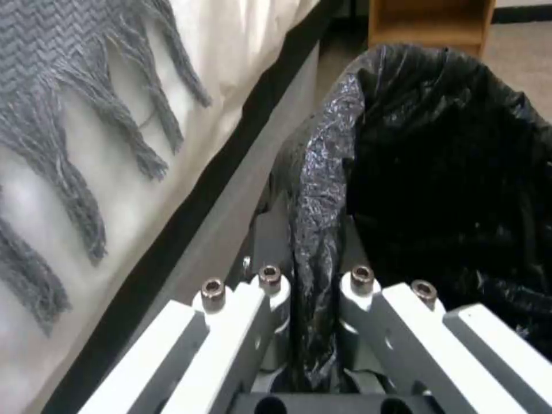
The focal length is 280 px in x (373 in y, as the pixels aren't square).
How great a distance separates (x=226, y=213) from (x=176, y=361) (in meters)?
0.412

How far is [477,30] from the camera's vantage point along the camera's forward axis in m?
0.991

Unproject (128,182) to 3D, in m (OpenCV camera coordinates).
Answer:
(-0.126, -0.017, 0.236)

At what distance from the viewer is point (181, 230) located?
392 mm

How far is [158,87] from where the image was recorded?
25.5 centimetres

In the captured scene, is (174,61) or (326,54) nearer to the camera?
(174,61)

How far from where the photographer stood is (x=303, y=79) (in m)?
0.741

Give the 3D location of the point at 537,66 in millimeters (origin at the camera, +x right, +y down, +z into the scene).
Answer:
(857, -351, 917)

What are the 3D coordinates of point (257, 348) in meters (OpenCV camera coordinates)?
(-0.006, 0.029, 0.078)

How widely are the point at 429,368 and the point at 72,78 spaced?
0.792 ft

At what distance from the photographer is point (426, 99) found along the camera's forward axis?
0.537 feet

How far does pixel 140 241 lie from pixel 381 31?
1179mm

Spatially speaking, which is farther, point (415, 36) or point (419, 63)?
point (415, 36)

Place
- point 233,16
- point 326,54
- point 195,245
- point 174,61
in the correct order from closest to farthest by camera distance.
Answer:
1. point 174,61
2. point 233,16
3. point 195,245
4. point 326,54

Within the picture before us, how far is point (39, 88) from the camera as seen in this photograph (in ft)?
0.590

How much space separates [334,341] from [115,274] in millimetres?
217

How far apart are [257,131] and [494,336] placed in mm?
531

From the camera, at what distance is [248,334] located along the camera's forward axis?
0.235ft

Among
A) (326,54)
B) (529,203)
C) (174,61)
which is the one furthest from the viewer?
(326,54)

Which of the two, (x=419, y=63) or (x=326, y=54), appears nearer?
(x=419, y=63)

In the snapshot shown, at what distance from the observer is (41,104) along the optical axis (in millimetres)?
181

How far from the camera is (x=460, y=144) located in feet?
0.589

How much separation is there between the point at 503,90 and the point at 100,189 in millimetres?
277
